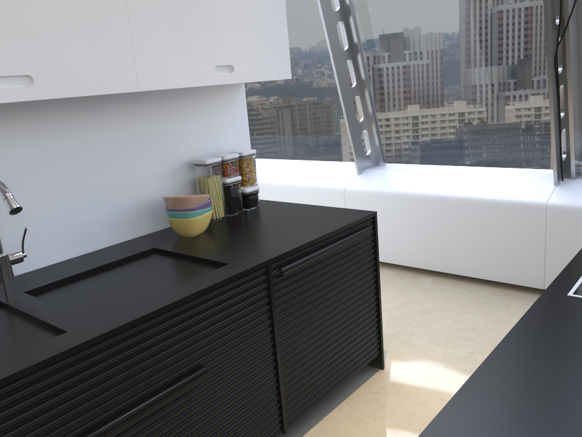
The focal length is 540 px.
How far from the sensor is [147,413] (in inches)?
68.3

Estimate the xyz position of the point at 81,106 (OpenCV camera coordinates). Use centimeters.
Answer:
(-89, -47, 231)

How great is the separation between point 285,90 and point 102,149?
279cm

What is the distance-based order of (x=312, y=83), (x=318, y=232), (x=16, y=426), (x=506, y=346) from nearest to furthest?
(x=506, y=346) → (x=16, y=426) → (x=318, y=232) → (x=312, y=83)

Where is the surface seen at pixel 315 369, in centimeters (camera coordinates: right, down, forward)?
(11, 67, 241)

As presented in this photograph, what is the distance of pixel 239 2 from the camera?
97.7 inches

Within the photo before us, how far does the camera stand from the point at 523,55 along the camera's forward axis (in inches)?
139

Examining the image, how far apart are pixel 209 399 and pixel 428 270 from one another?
8.71ft

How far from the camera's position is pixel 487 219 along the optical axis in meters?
3.68

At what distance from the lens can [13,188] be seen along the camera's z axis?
7.00 feet

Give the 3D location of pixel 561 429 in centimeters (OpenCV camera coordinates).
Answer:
(50, 39, 100)

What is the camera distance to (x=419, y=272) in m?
4.18

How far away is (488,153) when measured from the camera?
159 inches

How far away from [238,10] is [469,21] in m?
1.89

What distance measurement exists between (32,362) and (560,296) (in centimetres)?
146

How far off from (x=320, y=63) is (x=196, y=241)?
2647 mm

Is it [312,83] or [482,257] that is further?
[312,83]

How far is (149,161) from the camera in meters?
2.60

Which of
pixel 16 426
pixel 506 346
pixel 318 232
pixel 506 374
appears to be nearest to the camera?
pixel 506 374

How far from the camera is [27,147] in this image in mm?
2157

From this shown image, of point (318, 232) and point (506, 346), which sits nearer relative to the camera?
point (506, 346)

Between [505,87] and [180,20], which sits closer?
[180,20]

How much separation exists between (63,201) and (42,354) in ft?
3.20
